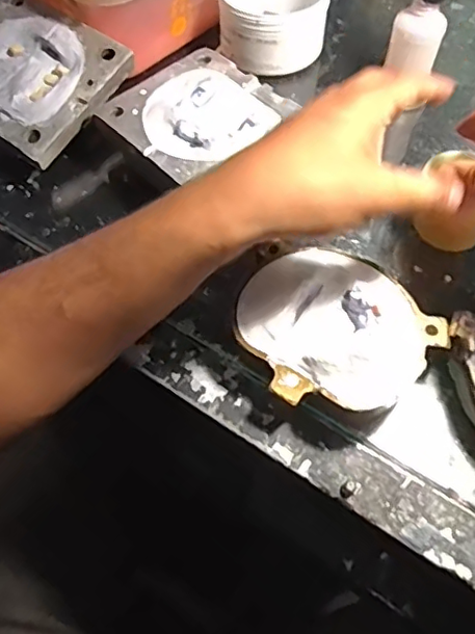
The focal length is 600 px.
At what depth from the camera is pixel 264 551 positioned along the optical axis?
1.865 ft

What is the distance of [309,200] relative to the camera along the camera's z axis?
28.4cm

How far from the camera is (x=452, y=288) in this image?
39.3 cm

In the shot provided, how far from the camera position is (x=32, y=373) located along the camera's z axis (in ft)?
0.977

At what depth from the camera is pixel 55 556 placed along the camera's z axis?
538 mm

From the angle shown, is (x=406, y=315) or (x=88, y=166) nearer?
(x=406, y=315)

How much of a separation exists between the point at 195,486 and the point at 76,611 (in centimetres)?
13.7

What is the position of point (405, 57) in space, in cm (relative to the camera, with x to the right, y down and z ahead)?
(12.7, -19.6, 43.4)

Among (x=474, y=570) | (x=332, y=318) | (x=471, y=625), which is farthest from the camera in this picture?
(x=471, y=625)

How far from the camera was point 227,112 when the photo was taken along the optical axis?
1.365ft

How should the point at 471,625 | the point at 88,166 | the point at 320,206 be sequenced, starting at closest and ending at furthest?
the point at 320,206 → the point at 88,166 → the point at 471,625

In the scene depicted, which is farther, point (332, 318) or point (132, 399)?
point (132, 399)

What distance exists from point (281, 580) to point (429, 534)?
0.889 ft

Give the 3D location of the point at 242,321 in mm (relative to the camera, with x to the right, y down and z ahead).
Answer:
(2, 1, 346)

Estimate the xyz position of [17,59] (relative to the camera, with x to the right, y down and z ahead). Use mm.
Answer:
(-169, -197, 425)

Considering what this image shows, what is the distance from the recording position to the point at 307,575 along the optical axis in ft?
1.849

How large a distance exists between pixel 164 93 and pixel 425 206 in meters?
0.220

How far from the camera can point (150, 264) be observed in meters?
0.280

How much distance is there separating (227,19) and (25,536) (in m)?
0.468

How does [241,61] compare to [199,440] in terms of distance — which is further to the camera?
[199,440]

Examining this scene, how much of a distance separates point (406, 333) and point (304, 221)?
94 millimetres

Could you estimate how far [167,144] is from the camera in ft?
1.314

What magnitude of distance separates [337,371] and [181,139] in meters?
0.194
